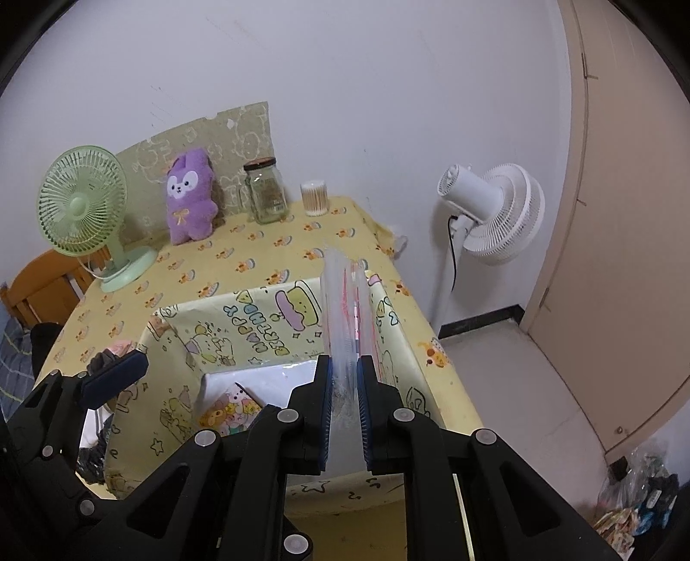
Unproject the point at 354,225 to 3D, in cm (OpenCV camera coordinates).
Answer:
(2.2, -14.0, 50.8)

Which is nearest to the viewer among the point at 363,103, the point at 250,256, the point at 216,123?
the point at 250,256

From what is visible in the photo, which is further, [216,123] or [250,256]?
[216,123]

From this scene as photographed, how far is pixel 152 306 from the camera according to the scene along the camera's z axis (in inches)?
14.47

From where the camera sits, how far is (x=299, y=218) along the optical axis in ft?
1.87

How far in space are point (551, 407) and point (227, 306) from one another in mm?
1250

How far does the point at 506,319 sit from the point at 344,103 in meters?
1.25

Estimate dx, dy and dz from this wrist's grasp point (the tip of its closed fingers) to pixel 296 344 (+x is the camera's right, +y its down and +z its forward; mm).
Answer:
(-42, 5, 103)

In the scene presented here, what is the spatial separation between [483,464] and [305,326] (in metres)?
0.18

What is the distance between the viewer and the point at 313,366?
0.809ft

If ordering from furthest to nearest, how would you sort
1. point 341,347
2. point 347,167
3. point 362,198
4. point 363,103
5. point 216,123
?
point 362,198, point 347,167, point 363,103, point 216,123, point 341,347

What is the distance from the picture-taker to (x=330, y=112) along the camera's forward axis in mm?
535

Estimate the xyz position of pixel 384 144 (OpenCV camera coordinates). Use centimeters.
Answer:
(11.0, -40.2, 61.0)

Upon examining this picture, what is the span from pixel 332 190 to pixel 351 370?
631mm

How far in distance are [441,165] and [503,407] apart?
93.6 cm

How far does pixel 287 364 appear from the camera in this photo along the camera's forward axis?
0.805 feet

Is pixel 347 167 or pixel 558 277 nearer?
pixel 347 167

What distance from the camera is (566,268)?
804mm

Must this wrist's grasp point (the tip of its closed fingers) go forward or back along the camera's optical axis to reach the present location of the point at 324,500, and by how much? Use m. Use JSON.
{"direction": "back", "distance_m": 0.039}

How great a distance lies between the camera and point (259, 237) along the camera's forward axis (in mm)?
511

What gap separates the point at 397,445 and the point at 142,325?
42.5 cm

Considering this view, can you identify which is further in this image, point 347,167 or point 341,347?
point 347,167

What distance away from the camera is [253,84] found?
451mm

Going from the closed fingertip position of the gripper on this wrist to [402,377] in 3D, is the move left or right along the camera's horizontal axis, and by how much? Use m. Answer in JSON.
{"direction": "right", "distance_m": 0.033}

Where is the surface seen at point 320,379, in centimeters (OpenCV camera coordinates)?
(-0.9, 3.2, 10.0)

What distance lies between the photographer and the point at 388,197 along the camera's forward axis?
70.7 centimetres

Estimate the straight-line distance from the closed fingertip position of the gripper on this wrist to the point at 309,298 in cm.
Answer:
9.2
